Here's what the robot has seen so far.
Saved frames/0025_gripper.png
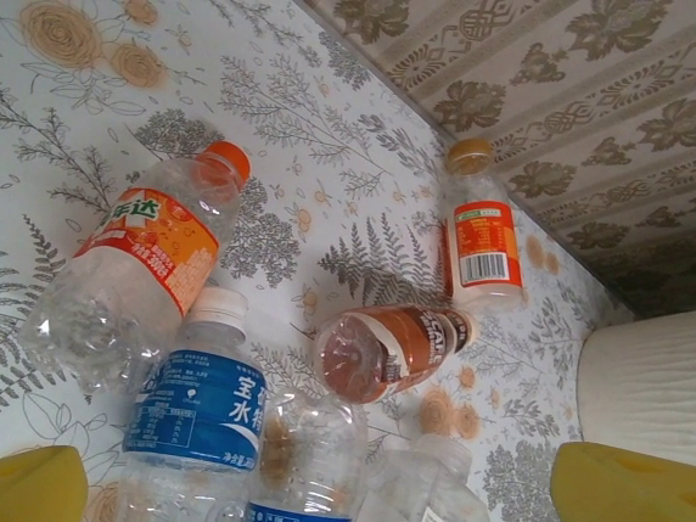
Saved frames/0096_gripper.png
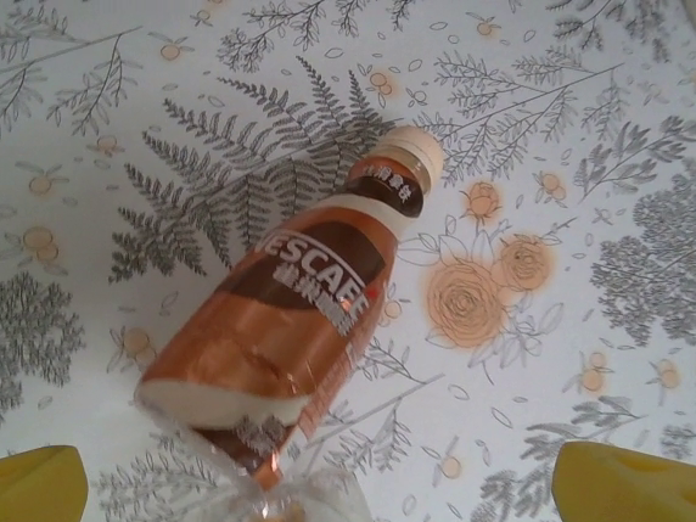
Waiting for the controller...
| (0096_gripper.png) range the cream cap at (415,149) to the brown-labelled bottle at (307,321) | 4.0 inches |
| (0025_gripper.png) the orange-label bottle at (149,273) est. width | 2.2 inches |
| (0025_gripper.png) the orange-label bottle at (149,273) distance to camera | 8.1 inches |
